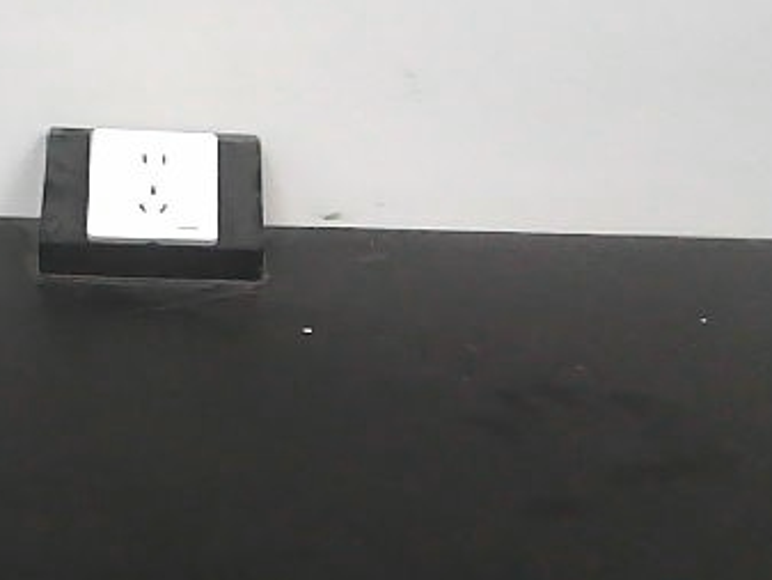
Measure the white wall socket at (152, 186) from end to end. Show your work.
True size ≈ 8.6 cm
Opposite edges: (90, 185), (218, 188)
Size in the image = √((218 − 90)² + (188 − 185)²) = 128 px
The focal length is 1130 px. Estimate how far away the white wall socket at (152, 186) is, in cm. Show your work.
Distance from the camera = focal length × true size / size in the image = 1130 × 8.6 / 128 = 75.9 cm
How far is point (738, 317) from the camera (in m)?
0.75
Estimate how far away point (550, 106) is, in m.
0.79
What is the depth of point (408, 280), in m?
0.77
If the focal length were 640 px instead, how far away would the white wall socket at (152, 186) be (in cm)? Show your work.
Distance from the camera = focal length × true size / size in the image = 640 × 8.6 / 128 = 43.0 cm
